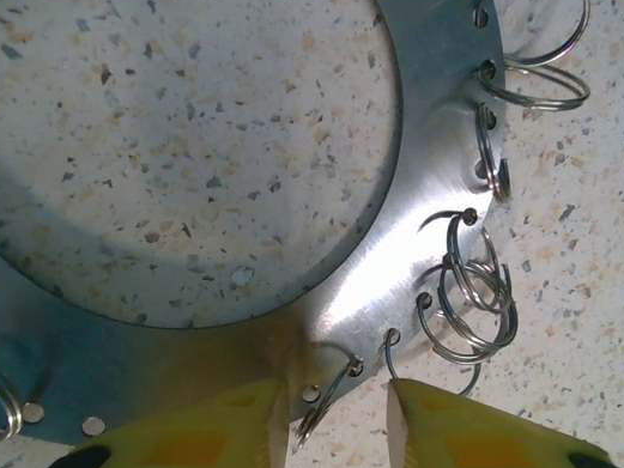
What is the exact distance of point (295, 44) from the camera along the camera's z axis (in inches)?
3.74

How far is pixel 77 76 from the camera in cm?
8.7

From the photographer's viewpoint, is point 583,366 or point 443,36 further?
point 583,366

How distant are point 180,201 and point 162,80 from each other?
0.024m

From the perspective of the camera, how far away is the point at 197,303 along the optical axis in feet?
0.328

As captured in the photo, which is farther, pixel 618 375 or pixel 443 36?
pixel 618 375

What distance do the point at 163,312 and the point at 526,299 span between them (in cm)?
9.1

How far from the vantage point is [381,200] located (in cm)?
10.6

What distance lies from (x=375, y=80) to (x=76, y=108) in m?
0.060

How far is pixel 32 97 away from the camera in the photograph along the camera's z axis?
86 millimetres

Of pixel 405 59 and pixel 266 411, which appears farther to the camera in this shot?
pixel 405 59

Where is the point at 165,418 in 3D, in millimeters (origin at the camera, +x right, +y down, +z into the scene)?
(-23, 29, 74)

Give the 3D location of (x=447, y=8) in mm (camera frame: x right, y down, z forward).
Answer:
(30, -49, 100)

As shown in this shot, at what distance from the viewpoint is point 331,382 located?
0.110 meters

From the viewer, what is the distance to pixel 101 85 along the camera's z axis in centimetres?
8.8

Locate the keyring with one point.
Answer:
[485, 145]

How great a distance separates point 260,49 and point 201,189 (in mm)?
31

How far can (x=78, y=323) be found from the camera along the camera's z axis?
0.094 m
